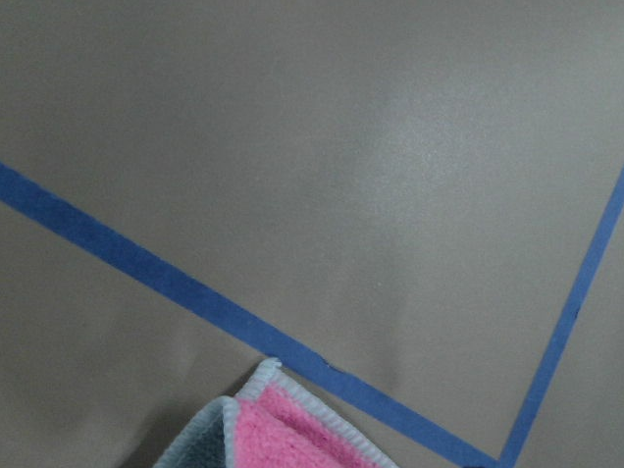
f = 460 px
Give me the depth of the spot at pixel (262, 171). 16.9 cm
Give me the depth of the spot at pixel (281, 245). 17.1 cm
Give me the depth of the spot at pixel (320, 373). 17.4 cm
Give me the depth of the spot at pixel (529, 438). 20.5 cm
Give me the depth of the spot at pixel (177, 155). 16.0 cm
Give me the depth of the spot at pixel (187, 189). 16.0 cm
